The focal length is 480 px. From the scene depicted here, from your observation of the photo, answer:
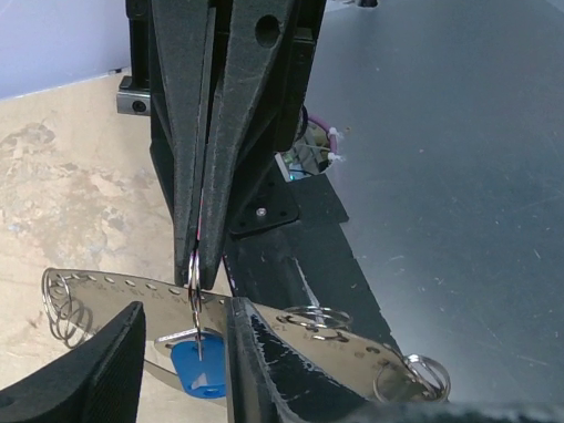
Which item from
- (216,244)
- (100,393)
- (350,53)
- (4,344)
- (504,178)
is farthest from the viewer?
(350,53)

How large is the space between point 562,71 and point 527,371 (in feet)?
1.272

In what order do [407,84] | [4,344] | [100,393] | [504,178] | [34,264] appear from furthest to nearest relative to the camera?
[407,84] → [504,178] → [34,264] → [4,344] → [100,393]

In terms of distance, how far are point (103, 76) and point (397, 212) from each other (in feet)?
1.442

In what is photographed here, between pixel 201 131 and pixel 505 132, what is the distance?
46.8 cm

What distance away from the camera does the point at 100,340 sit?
0.332ft

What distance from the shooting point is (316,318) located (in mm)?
395

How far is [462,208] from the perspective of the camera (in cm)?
46.6

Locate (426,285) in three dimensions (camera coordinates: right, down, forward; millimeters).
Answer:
(118, 62, 415)

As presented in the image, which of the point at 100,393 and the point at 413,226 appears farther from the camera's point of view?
the point at 413,226

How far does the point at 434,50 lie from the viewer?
63.6 cm

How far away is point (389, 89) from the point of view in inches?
23.10

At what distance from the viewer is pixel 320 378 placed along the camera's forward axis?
0.088m

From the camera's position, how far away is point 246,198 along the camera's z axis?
17.8cm

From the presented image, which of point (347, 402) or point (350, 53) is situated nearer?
point (347, 402)

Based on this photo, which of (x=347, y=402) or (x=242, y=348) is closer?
(x=347, y=402)

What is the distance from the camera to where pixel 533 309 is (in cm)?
39.9

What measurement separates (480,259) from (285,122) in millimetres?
296

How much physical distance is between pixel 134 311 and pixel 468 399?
306mm

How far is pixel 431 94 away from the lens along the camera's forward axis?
0.578 meters

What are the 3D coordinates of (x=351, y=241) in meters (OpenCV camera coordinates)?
(0.061, 0.028, 0.444)

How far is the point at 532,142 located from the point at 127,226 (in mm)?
420

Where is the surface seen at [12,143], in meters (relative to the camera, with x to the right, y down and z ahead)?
(-0.335, -0.086, 0.555)
